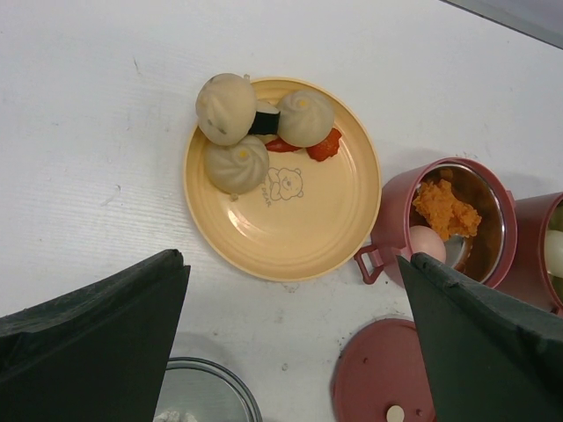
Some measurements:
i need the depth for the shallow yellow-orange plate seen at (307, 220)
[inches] Around 15.4in
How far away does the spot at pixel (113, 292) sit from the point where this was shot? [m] Around 0.101m
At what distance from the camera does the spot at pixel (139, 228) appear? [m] Around 0.349m
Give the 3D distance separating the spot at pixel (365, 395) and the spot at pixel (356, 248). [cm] Around 15.6cm
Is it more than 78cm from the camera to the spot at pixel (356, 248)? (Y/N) N
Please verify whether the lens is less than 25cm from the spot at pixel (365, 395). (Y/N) N
